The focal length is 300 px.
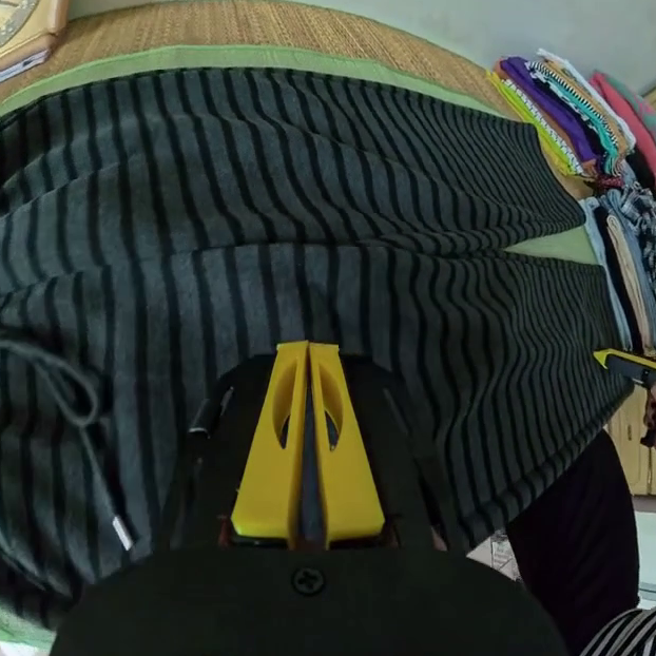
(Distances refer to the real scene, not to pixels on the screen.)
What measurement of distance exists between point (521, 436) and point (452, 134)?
42.8 cm

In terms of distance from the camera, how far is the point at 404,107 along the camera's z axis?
356 millimetres

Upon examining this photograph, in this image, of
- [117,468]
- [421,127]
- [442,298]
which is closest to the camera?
[117,468]

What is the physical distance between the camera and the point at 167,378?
0.17 meters

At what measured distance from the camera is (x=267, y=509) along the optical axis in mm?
59

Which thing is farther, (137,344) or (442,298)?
(442,298)

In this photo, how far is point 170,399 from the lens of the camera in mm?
171

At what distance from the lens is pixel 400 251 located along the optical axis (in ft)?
0.77

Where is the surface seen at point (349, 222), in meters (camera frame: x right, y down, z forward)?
(0.020, -0.094, 0.256)

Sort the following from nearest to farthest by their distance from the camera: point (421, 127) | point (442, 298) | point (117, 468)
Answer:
point (117, 468), point (442, 298), point (421, 127)

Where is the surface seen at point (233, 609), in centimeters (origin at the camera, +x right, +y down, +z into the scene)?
(-1.6, 5.0, 3.6)

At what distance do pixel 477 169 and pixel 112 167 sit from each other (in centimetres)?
45.4

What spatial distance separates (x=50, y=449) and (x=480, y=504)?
0.37 metres

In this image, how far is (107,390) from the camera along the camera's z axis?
0.16m

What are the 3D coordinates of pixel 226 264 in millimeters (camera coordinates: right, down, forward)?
(-70, -45, 196)

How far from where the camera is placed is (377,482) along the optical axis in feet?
0.23

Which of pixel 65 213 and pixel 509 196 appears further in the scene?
pixel 509 196

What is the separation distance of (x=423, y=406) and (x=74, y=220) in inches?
12.40

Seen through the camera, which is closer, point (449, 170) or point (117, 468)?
point (117, 468)

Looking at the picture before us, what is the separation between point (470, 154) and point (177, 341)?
1.543ft

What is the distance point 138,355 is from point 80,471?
0.09m

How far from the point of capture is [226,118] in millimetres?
246

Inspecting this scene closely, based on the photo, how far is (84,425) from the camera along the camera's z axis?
147 mm
